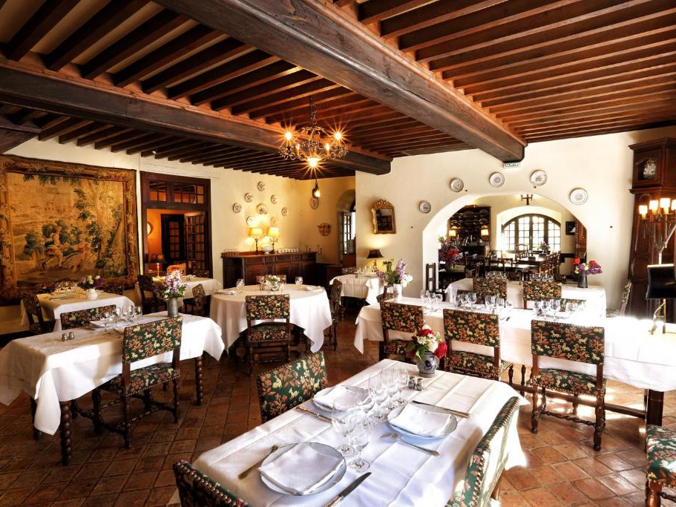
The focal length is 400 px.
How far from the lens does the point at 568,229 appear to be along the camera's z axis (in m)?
13.5

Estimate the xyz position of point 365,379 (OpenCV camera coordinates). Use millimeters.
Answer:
(166, 755, 2364)

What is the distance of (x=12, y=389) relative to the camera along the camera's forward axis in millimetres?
3207

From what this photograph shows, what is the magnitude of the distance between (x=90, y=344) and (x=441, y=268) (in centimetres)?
951

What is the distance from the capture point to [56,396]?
293 cm

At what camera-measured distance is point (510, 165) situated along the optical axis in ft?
22.8

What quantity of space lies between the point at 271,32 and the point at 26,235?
20.6 feet

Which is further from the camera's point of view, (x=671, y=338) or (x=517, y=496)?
(x=671, y=338)

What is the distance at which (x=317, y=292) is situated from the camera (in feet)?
18.7

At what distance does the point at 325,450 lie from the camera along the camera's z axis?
62.1 inches

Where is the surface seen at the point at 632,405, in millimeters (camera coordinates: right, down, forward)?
(2794, 1442, 3689)

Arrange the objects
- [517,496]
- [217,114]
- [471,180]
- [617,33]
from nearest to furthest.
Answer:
[517,496], [617,33], [217,114], [471,180]

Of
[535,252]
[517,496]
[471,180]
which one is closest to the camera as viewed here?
[517,496]

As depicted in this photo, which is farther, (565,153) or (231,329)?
(565,153)

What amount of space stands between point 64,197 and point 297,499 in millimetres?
7388

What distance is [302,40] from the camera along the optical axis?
248 cm

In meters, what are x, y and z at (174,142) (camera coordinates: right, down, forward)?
(-2.72, -1.86, 6.67)

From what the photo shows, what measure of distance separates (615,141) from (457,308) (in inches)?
172

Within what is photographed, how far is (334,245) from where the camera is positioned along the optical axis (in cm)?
1096

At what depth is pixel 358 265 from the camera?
908cm

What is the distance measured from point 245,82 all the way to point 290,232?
23.8 ft

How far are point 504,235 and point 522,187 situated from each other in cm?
859

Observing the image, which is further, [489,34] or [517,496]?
[489,34]
